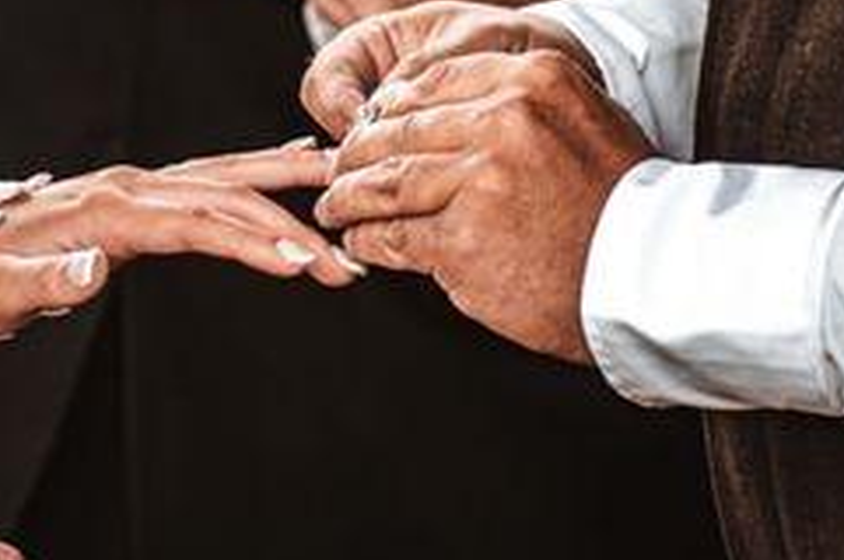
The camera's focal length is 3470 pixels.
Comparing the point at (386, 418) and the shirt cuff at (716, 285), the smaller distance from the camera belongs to the shirt cuff at (716, 285).
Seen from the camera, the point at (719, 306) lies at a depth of 1.37 m.
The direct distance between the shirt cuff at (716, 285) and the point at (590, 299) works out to 0.06 m.
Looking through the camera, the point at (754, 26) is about 1.44 m away.
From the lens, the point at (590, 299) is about 1.40 m away.
